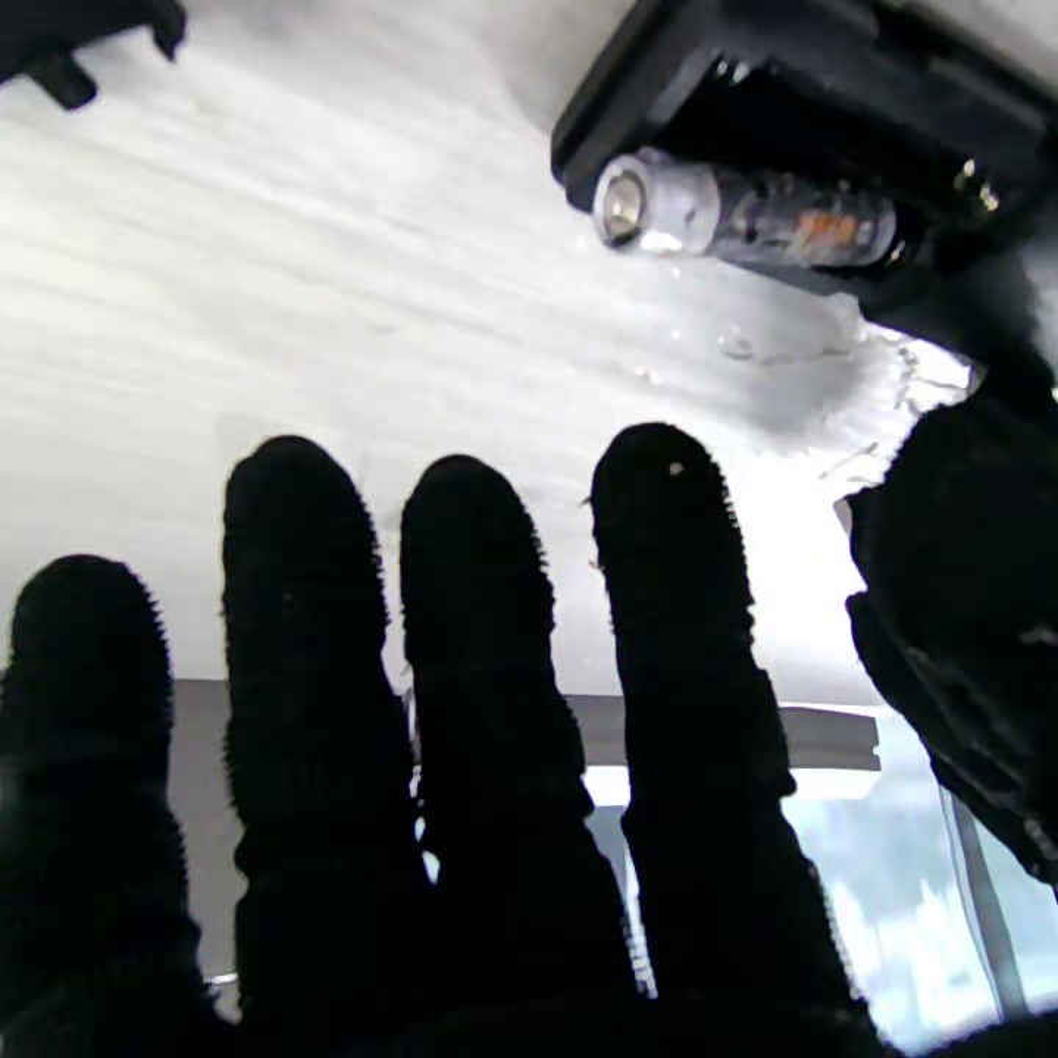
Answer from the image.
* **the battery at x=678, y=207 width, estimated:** 0.4 inches
